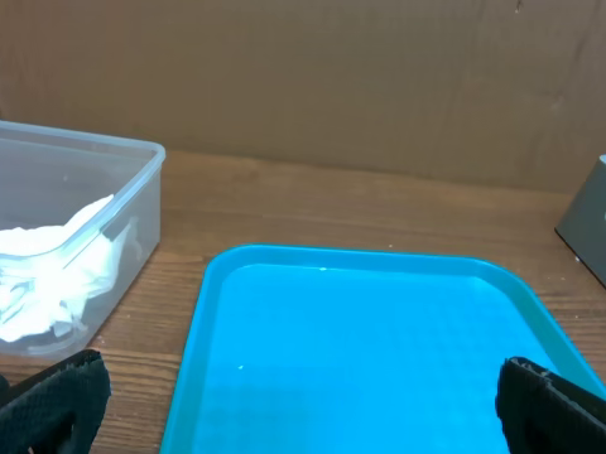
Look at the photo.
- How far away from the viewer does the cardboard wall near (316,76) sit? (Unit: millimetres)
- 556 millimetres.
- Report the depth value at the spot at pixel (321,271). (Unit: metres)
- 0.398 metres.
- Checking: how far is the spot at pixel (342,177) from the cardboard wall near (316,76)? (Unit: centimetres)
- 14.3 centimetres.
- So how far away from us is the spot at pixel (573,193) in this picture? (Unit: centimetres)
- 63.6 centimetres.
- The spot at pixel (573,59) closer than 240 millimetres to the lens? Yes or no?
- No.
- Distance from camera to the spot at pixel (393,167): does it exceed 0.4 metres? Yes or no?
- Yes.
